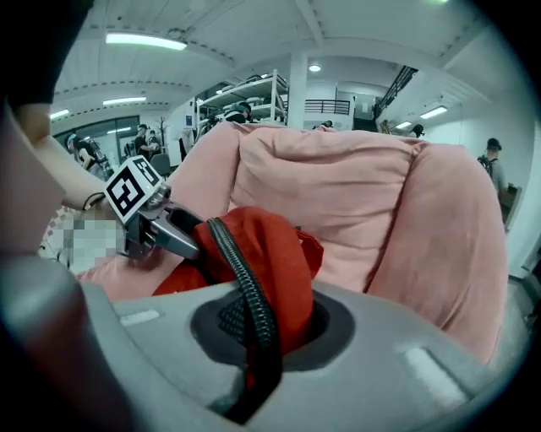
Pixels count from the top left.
point column 269, row 127 minus point column 328, row 186 depth: 8.9 cm
point column 240, row 129 depth value: 33.3 cm
point column 368, row 158 depth from viewpoint: 16.4 cm
